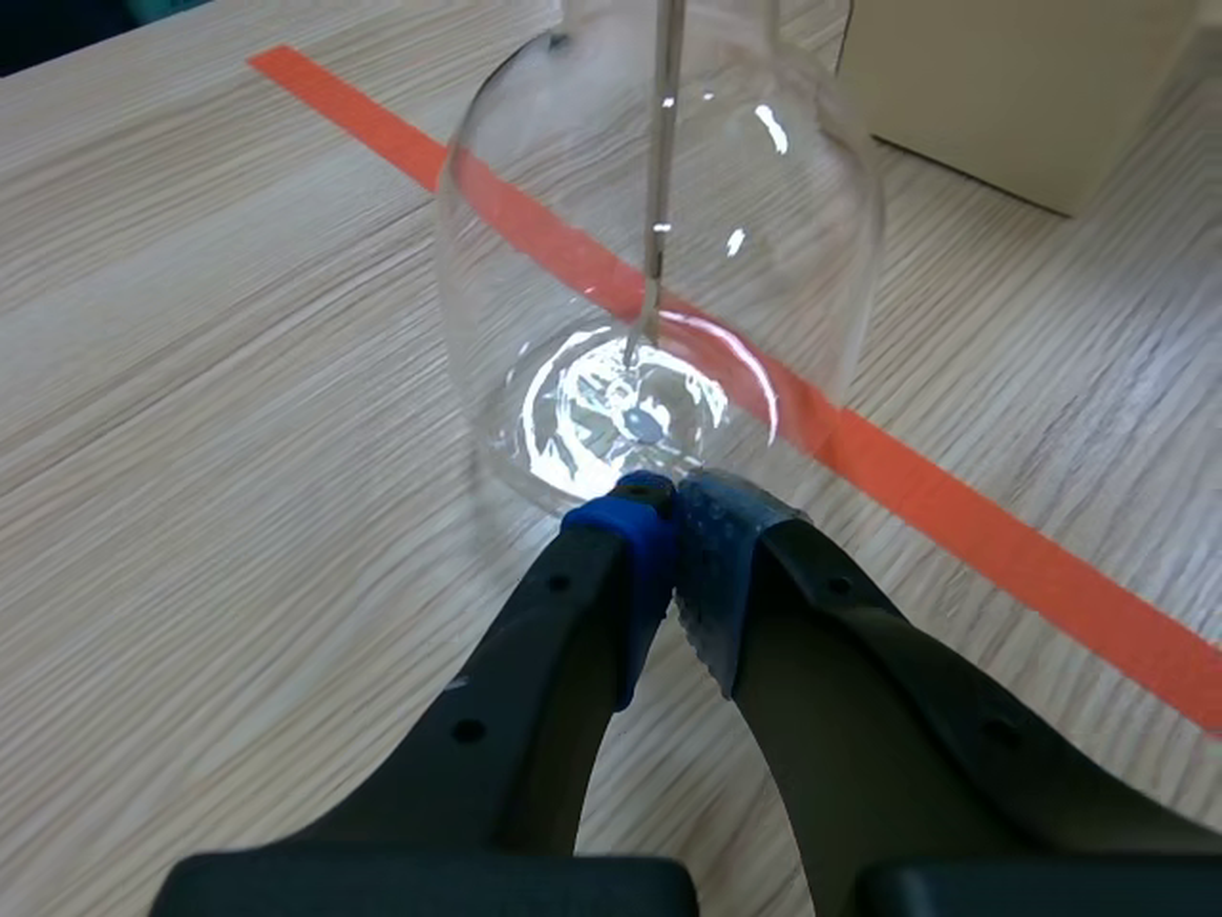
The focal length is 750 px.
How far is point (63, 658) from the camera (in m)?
0.165
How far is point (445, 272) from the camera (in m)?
0.231
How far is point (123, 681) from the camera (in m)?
0.162
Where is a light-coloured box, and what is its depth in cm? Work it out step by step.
Location: (1024, 94)
Endpoints: (860, 106), (1150, 106)
Apparent span = 1150 - 860 = 290 px
True span ≈ 8.8 cm
Distance = focal length · true span / apparent span = 750 · 8.8 / 290 = 22.8 cm
